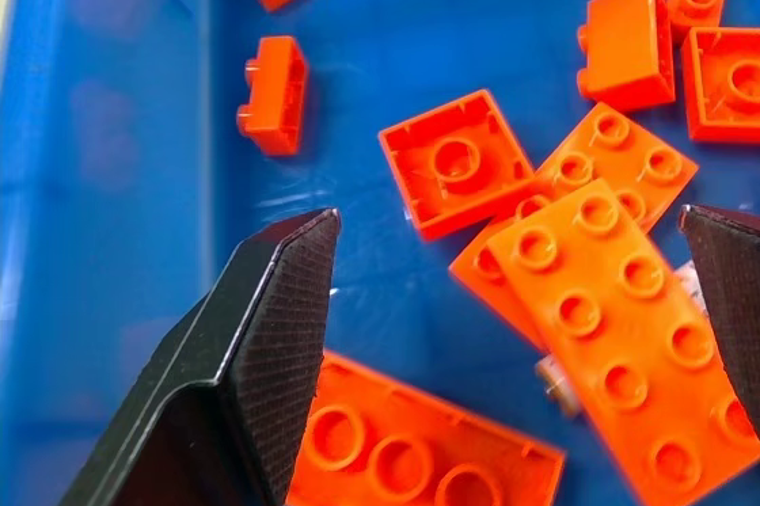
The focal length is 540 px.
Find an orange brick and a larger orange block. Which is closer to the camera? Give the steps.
Orange brick: pixel (752, 80), depth ≈ 15.3 cm
Larger orange block: pixel (631, 342), depth ≈ 11.1 cm
Comparison: 11.1 < 15.3
Closer to the camera: larger orange block
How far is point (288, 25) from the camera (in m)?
0.18
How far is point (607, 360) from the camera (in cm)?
11.0
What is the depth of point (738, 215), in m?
0.09
